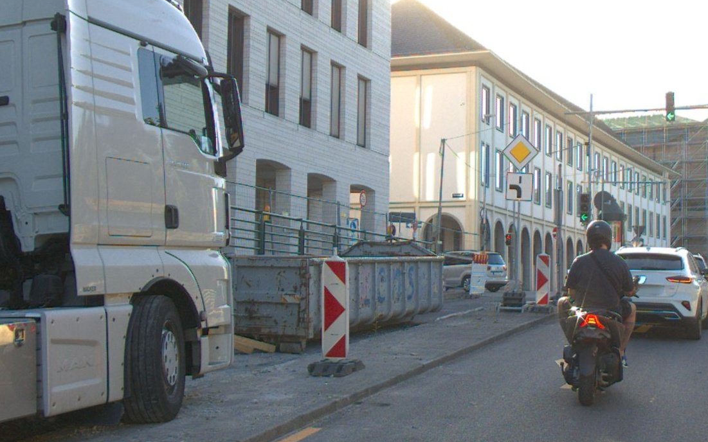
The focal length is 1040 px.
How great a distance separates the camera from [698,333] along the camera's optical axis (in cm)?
1653

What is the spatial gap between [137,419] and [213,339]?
4.79 ft

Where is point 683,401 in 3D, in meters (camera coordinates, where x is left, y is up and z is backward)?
(-3.17, -1.66, -9.77)

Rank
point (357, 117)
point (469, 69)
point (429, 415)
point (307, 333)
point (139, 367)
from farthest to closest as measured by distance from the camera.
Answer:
point (469, 69)
point (357, 117)
point (307, 333)
point (429, 415)
point (139, 367)

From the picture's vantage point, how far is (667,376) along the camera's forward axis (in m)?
11.9

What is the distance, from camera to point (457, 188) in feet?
175

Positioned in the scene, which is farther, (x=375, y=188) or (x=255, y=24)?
(x=375, y=188)

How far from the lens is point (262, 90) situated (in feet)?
106

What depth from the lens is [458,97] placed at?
53.6 metres

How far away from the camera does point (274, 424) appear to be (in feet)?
26.4

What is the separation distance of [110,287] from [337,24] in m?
31.7

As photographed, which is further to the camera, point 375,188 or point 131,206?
point 375,188

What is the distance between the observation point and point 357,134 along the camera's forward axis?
39.0 metres

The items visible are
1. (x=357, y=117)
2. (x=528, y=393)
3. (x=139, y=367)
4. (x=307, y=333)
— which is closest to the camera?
(x=139, y=367)

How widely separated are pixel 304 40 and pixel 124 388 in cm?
2820

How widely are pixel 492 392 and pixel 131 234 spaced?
428 cm

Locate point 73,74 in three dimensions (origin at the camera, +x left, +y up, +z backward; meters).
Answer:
(2.01, 1.01, -7.67)

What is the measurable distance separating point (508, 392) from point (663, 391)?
1663 mm

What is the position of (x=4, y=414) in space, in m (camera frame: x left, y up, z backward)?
(2.12, -1.13, -6.53)

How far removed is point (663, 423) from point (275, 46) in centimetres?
2649

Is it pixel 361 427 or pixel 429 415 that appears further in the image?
pixel 429 415

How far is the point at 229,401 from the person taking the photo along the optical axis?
30.6 ft

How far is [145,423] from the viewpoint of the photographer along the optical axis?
326 inches
